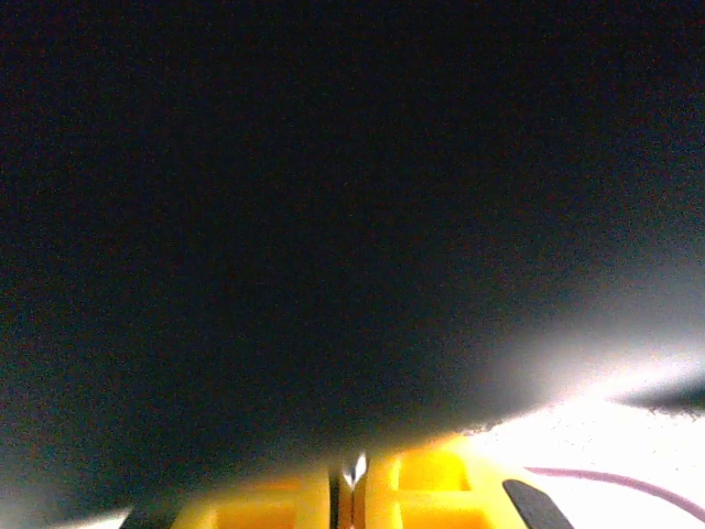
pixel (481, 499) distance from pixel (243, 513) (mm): 33
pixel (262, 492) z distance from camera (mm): 60
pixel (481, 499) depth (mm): 59
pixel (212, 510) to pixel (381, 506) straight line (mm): 22
